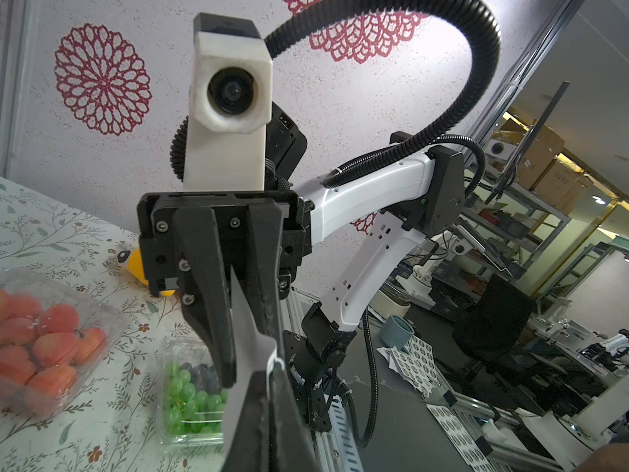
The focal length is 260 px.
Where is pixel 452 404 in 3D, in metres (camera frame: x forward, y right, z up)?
(0.743, 0.345, -0.404)

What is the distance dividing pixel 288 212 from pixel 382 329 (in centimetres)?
77.6

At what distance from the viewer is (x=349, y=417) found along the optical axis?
1.671 ft

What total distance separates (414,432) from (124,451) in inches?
21.30

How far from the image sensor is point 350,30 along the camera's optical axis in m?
0.591

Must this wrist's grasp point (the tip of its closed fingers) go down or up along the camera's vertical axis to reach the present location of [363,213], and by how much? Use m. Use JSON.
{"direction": "up", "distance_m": 0.074}

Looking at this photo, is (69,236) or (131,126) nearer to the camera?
(69,236)

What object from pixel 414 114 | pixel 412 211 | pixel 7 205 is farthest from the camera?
pixel 414 114

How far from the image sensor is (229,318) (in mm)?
108

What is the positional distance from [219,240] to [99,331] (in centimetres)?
31.3

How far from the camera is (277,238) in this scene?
132mm

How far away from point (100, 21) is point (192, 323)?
26.79 inches

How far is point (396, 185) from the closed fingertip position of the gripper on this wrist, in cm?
28.4

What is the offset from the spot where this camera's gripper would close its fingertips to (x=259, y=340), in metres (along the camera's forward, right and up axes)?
(0.003, -0.006, 0.013)

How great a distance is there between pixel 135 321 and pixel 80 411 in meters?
0.149

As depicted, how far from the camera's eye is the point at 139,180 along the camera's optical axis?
60.1 cm

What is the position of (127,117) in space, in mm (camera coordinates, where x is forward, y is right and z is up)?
(547, -432, 256)

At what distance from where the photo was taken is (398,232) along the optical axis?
0.409m

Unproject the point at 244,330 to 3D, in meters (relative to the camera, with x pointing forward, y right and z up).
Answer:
(0.105, -0.030, -0.036)

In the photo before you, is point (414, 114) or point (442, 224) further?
point (414, 114)

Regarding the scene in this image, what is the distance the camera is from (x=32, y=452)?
22.4 centimetres

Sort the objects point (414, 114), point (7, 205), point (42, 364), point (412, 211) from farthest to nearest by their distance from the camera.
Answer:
point (414, 114), point (7, 205), point (412, 211), point (42, 364)

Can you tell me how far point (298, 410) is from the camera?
0.237 feet

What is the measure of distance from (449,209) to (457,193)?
0.82 inches

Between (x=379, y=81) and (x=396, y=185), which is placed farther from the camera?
(x=379, y=81)

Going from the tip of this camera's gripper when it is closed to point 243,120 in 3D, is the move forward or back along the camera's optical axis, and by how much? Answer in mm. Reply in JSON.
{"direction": "forward", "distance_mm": 24}

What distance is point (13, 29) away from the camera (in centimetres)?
42.4
